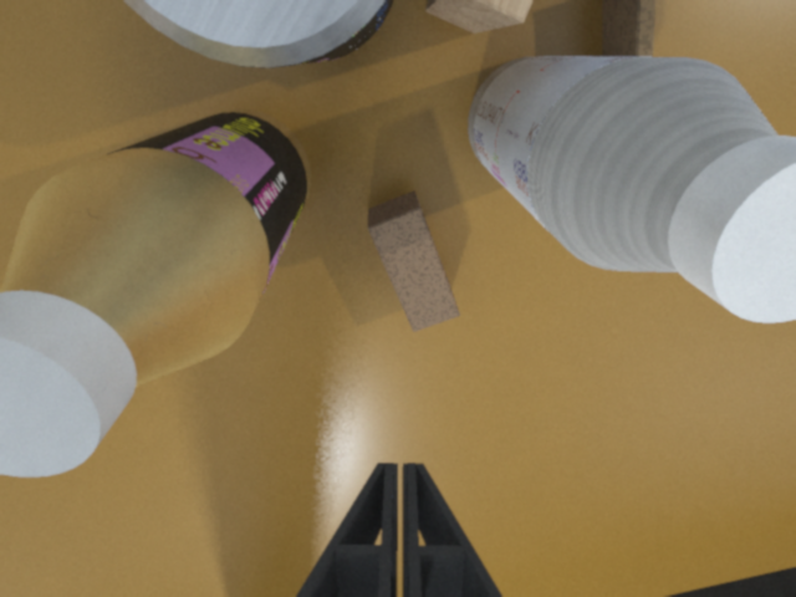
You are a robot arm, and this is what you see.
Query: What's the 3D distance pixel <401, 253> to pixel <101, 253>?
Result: 14 cm
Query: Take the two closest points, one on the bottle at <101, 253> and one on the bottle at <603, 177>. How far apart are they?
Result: 8 cm
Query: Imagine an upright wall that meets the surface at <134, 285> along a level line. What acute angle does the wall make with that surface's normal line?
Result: 64°
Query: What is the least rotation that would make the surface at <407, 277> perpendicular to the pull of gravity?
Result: 0°
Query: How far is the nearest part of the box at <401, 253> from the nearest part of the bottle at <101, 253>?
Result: 3 cm
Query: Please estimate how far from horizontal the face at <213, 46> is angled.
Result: 44°
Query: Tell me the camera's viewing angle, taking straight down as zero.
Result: 28°
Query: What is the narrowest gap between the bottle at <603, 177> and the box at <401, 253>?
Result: 3 cm
